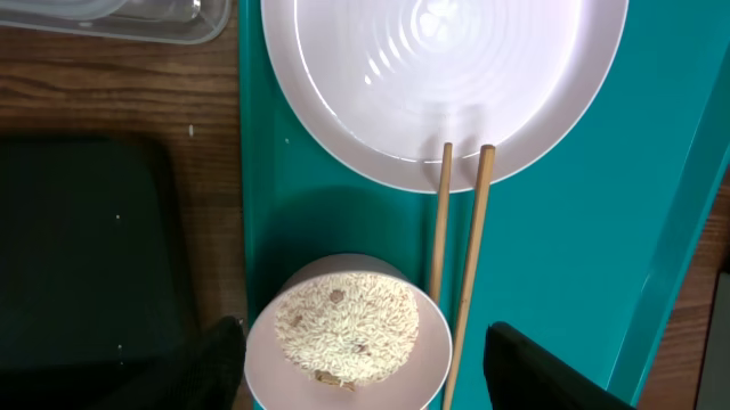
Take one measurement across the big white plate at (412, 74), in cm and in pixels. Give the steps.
Physical size: about 16.7 cm
Edge pixels: (285, 96), (594, 96)
Size in the image = 594 - 285 = 309 px
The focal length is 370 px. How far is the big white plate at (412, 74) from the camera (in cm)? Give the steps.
Depth = focal length * physical size / size in the image = 370 * 16.7 / 309 = 20.0 cm
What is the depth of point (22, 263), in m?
0.220
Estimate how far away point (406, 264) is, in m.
0.248
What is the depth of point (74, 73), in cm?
19.2
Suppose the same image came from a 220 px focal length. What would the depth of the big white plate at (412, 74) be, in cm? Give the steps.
Depth = focal length * physical size / size in the image = 220 * 16.7 / 309 = 11.9 cm
